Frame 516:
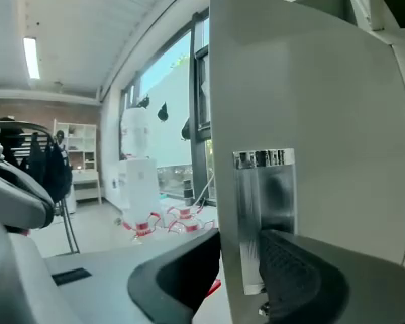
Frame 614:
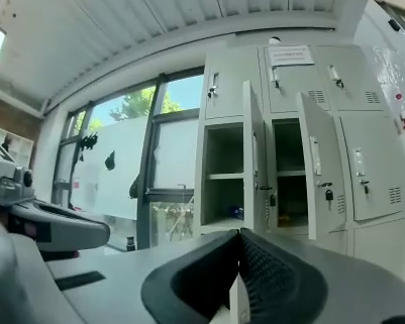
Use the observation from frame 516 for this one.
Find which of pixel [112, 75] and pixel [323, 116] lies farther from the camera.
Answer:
pixel [112, 75]
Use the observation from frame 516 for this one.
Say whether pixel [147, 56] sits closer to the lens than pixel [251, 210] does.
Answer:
no
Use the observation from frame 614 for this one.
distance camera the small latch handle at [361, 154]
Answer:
around 37.9 cm
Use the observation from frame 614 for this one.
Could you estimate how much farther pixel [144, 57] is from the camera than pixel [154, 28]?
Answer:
around 24.1 cm
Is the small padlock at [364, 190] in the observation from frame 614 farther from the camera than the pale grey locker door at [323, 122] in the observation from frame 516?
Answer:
yes
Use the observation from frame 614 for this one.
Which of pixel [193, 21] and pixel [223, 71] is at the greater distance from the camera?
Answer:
pixel [193, 21]
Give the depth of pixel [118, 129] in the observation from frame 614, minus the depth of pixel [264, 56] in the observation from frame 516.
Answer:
200.3 cm
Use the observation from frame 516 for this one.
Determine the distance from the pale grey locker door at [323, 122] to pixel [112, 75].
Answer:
around 390.5 cm
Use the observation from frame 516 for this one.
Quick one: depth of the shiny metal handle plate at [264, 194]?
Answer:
around 9.3 cm
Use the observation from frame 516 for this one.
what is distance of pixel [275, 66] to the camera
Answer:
around 9.1 cm
